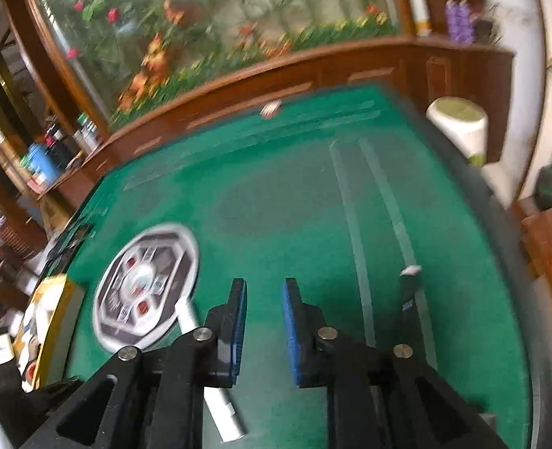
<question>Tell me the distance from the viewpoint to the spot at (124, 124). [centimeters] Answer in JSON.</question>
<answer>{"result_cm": 119.3}</answer>
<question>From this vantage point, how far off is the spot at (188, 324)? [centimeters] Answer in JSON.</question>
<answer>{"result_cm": 20.4}</answer>
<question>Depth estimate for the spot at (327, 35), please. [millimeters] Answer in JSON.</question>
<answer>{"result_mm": 882}</answer>
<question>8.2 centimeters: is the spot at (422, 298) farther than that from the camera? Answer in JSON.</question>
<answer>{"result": true}</answer>
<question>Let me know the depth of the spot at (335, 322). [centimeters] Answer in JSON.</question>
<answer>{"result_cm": 18.1}</answer>
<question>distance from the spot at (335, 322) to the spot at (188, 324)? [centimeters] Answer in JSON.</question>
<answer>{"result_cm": 13.0}</answer>
